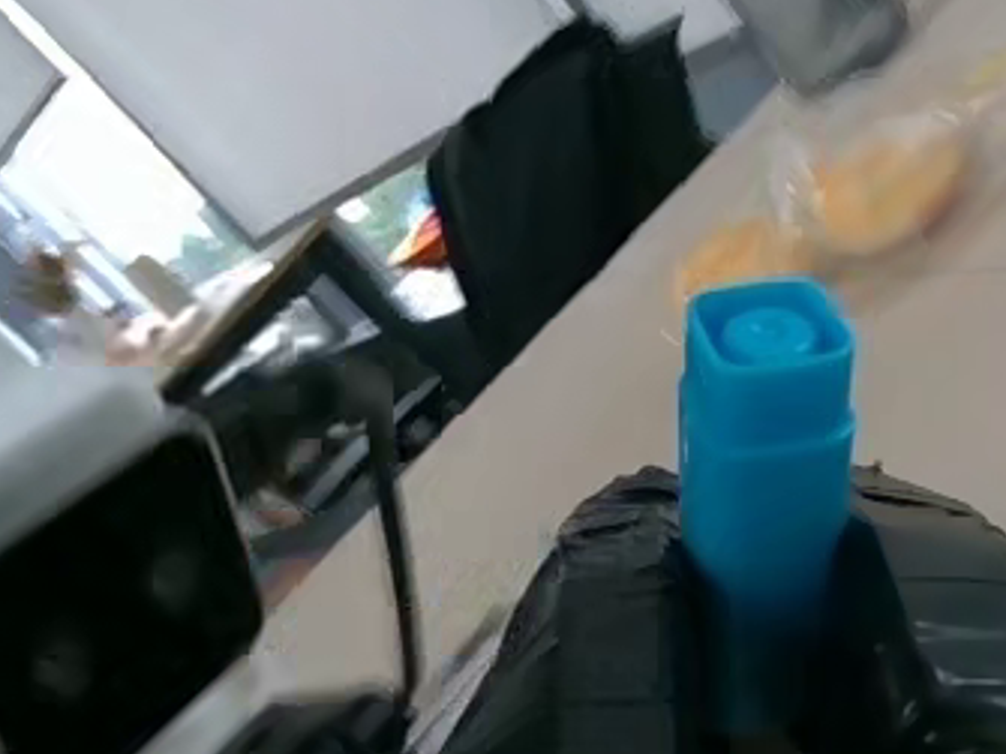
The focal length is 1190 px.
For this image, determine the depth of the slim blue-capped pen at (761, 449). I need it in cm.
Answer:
7.3 cm from the camera.
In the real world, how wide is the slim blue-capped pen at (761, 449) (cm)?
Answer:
Something like 1.1 cm.
